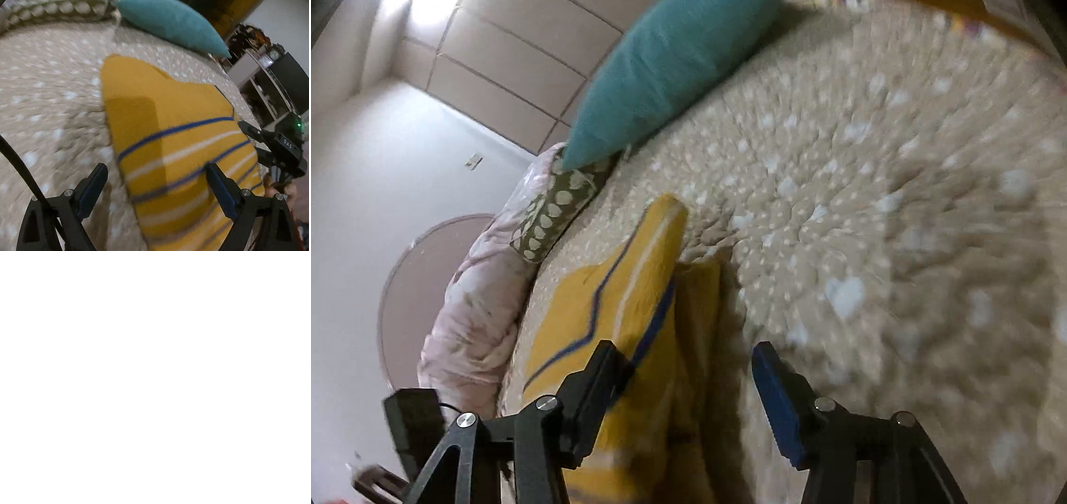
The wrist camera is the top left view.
Input: I want to know how far the surface at [246, 142] is from the camera.
Output: 14.9cm
Input: Please estimate how far the surface at [108, 178] lies from the surface at [119, 84].
Output: 10.5cm
Input: How far would I have to move to get from the teal pillow located at [171, 22] to the surface at [116, 206] in a straight line?
Output: 44.0cm
Input: camera to the surface at [119, 84] longer than camera to the teal pillow located at [171, 22]? (Y/N)
Output: N
Input: Depth to the folded yellow sweater located at [176, 134], please.
Output: 11.8cm
Input: how about the surface at [130, 137], is it farther than 6cm from the camera
(Y/N)
Output: Y
Input: Judging from the image, how far is the surface at [130, 137] from the folded yellow sweater located at [176, 134]?
Output: 4.2cm
